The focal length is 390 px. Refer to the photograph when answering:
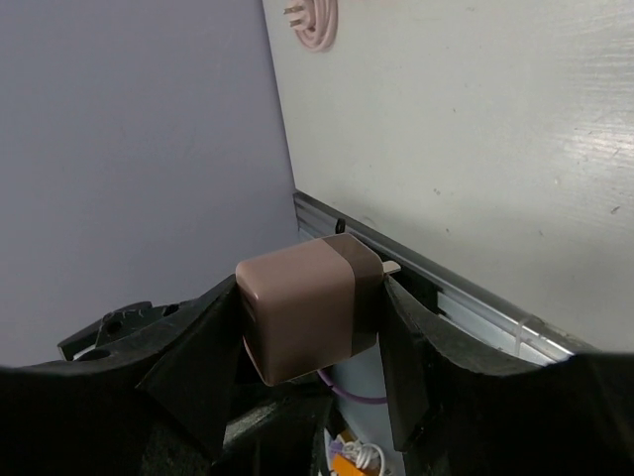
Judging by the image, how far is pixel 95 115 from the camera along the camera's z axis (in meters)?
0.565

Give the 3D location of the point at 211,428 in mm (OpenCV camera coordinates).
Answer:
(-31, 52, 105)

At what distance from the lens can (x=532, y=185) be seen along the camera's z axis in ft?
0.956

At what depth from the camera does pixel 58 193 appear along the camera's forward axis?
1.873 ft

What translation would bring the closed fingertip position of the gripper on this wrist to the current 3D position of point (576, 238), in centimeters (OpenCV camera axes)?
(18.3, -1.7, 12.4)

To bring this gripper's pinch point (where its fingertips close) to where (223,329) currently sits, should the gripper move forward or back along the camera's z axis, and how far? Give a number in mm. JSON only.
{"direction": "back", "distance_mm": 34}

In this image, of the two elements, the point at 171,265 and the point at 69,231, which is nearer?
the point at 69,231

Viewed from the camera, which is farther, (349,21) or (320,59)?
(320,59)

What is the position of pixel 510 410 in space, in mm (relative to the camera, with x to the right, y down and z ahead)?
(23, 22, 48)

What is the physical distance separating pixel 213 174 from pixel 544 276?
534 millimetres

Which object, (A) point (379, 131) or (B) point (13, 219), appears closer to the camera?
(A) point (379, 131)

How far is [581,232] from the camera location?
268 millimetres

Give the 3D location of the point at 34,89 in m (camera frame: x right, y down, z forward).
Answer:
(-0.395, -0.199, 0.524)

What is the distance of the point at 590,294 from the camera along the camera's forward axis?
0.276 m

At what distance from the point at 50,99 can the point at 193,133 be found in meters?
0.196

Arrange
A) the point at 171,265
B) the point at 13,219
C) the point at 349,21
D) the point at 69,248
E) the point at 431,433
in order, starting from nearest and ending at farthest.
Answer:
the point at 431,433
the point at 349,21
the point at 13,219
the point at 69,248
the point at 171,265

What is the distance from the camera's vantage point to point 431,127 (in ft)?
1.206

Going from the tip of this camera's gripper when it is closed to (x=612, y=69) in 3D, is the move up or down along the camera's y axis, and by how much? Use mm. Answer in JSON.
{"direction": "up", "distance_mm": 114}

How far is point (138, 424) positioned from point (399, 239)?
17.06 inches

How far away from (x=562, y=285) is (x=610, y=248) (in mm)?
51

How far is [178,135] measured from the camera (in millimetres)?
625

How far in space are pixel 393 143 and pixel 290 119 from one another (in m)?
0.288

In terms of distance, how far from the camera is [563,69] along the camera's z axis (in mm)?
246

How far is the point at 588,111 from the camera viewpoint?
0.787 ft

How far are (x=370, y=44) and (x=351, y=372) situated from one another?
23.89 inches

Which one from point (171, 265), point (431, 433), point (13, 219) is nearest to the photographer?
point (431, 433)

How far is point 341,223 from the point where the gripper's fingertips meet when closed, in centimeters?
45.0
